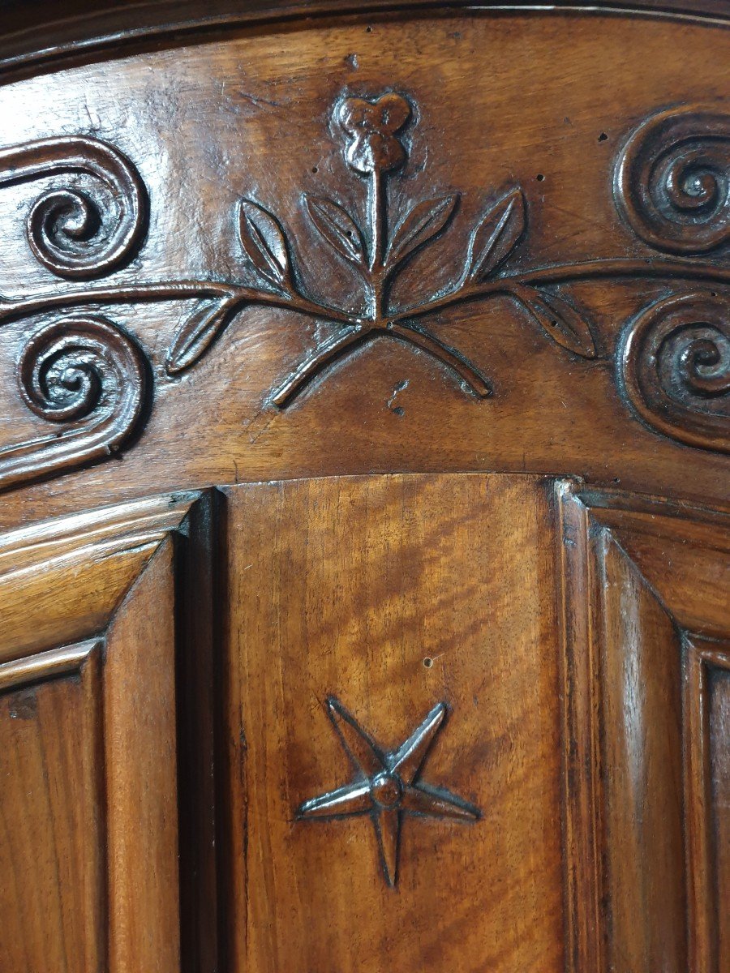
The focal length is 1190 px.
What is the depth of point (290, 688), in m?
0.461
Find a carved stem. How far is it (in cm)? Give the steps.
Pixel: (375, 242)
Opposite edges: (375, 167), (378, 319)
Size in the image = √((378 − 375)² + (319 − 167)²) = 152 px
True size ≈ 5.9 cm
Distance = focal length × true size / size in the image = 1190 × 5.9 / 152 = 46.2 cm
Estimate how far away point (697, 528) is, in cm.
45.0
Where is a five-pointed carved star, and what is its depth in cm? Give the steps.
Pixel: (386, 784)
Opposite edges: (328, 699), (457, 819)
Size in the image = √((457 − 328)² + (819 − 699)²) = 176 px
True size ≈ 6.8 cm
Distance = focal length × true size / size in the image = 1190 × 6.8 / 176 = 46.0 cm
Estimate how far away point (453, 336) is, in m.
0.465
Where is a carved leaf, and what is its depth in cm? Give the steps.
Pixel: (496, 235)
Opposite edges: (471, 279), (521, 190)
Size in the image = √((521 − 471)² + (279 − 190)²) = 102 px
True size ≈ 4.0 cm
Distance = focal length × true size / size in the image = 1190 × 4.0 / 102 = 46.7 cm
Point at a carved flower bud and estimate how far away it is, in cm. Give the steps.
Pixel: (375, 132)
Opposite edges: (371, 171), (378, 98)
Size in the image = √((378 − 371)² + (171 − 98)²) = 73 px
True size ≈ 2.8 cm
Distance = focal length × true size / size in the image = 1190 × 2.8 / 73 = 45.6 cm
